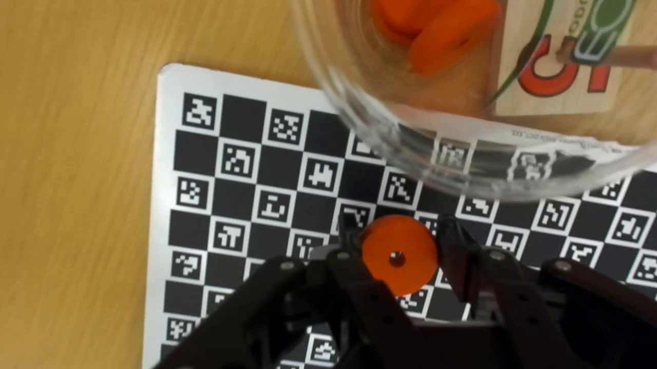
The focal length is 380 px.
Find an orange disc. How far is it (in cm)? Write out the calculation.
Position in the image: (405, 271)
Opposite edges: (374, 221), (425, 284)
Span in pixels = sqrt((425 - 374)^2 + (284 - 221)^2) = 81 px
Actual span ≈ 3.5 cm
Distance = focal length * actual span / span in pixels = 380 * 3.5 / 81 = 16.4 cm
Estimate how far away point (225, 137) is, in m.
0.17
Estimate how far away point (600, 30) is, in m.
0.10
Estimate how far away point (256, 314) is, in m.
0.10
